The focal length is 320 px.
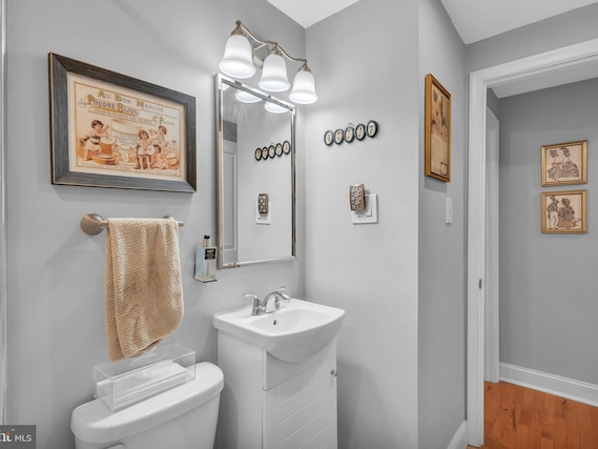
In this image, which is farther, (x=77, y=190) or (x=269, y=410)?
(x=269, y=410)

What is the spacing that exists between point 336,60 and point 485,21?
2.86 ft

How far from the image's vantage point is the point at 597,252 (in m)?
2.37

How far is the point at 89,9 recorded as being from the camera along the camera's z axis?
1.04 meters

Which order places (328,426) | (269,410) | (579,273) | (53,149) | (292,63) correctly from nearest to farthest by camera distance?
1. (53,149)
2. (269,410)
3. (328,426)
4. (292,63)
5. (579,273)

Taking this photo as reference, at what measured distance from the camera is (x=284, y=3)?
166 cm

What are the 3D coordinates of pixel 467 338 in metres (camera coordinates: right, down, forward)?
(1.04, 0.70, 1.99)

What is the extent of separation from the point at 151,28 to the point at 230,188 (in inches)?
26.3

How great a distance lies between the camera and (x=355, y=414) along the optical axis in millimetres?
1650

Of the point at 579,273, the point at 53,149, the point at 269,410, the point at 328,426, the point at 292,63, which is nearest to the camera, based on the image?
the point at 53,149

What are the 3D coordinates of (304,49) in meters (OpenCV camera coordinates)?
(0.03, -1.02, 1.89)

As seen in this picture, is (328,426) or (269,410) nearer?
(269,410)

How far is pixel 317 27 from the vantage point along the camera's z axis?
1.82 m

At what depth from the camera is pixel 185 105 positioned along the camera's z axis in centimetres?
128

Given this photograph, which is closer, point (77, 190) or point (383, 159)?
point (77, 190)

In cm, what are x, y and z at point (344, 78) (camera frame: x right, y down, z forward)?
(24, -77, 170)

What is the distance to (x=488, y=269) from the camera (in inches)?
108

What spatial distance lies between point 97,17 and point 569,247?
10.5 feet

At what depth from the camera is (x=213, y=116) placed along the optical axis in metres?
1.41

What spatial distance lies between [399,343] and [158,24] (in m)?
1.66

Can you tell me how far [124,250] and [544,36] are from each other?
7.54 ft

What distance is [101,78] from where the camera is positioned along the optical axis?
1052 millimetres

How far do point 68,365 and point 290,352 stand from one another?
0.72 meters
